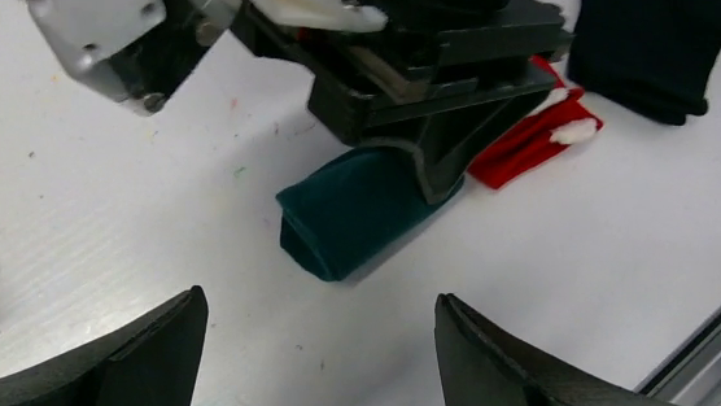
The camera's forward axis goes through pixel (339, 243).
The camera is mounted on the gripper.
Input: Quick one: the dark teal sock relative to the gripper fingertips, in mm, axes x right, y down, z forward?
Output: (15, -37, 82)
